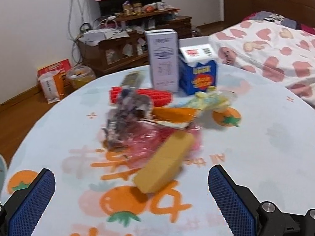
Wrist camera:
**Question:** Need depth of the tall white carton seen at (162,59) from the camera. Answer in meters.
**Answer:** 0.363

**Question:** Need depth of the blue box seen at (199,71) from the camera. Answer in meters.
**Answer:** 0.361

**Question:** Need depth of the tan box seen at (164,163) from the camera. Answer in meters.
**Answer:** 0.217

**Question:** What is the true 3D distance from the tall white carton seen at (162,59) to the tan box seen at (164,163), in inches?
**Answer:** 8.7

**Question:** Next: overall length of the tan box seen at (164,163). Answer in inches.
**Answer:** 3.6

